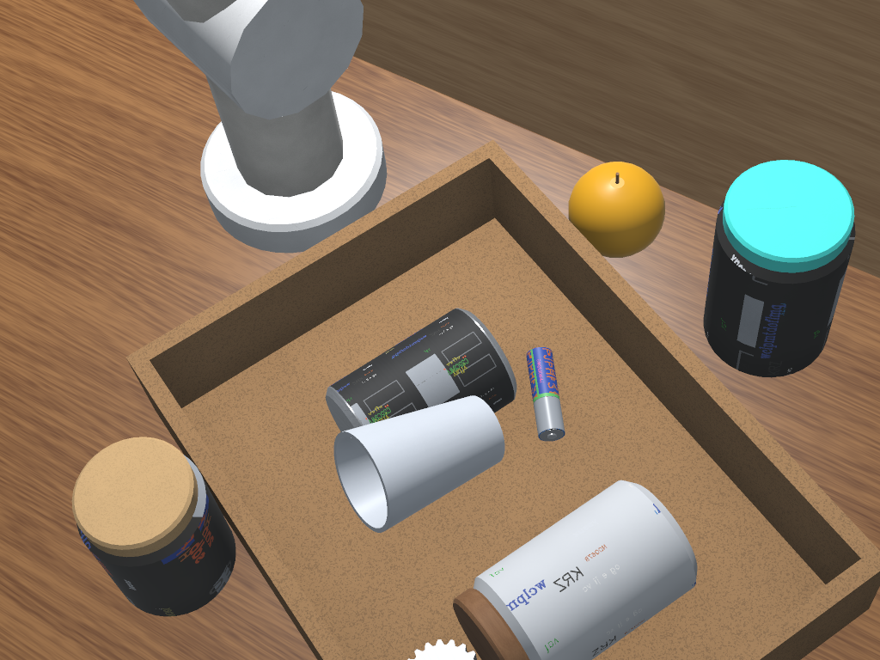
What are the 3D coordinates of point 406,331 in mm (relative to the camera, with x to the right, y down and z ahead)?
(-24, 1, 1003)

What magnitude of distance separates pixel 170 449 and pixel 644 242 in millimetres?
367

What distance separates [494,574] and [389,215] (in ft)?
0.903

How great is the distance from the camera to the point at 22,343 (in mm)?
1031

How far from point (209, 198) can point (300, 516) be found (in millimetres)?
265

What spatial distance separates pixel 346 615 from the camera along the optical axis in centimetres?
89.3

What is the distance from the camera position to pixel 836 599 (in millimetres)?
796

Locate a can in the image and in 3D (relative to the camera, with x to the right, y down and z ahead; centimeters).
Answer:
(425, 374), at (-0.9, 2.9, 89.7)

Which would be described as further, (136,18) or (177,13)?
(136,18)

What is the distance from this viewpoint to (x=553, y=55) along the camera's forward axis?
1.363 m

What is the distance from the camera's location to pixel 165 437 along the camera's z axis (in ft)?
3.207

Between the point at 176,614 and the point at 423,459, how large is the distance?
20.1 centimetres

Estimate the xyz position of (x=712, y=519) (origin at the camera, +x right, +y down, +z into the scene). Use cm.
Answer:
(17.8, 12.3, 90.5)

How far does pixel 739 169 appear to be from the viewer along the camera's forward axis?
1340 mm

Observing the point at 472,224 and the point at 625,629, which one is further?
the point at 472,224

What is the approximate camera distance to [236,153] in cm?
101.5

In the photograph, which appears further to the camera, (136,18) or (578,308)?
(136,18)

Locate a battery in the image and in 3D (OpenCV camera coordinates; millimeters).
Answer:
[545,394], at (71, 44, 944)

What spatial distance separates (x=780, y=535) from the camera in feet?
2.936
